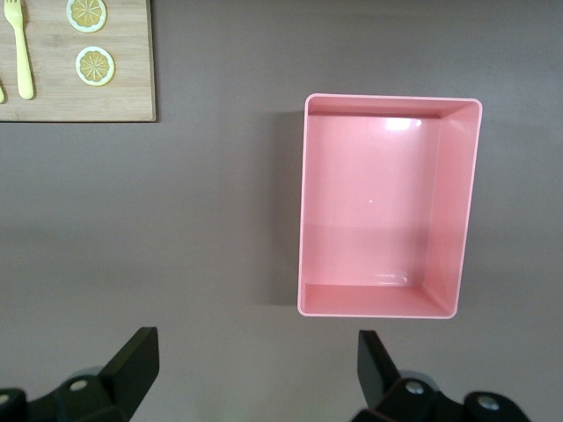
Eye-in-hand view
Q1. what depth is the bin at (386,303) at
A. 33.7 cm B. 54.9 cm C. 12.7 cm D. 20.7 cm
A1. B

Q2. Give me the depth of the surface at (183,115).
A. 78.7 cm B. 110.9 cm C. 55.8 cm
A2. C

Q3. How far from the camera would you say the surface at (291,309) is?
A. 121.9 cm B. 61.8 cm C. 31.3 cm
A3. B

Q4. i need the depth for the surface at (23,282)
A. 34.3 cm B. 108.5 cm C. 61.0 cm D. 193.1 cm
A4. C

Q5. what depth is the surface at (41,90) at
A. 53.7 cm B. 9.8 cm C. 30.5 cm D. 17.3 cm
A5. A

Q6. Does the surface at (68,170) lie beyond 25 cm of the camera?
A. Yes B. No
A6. A

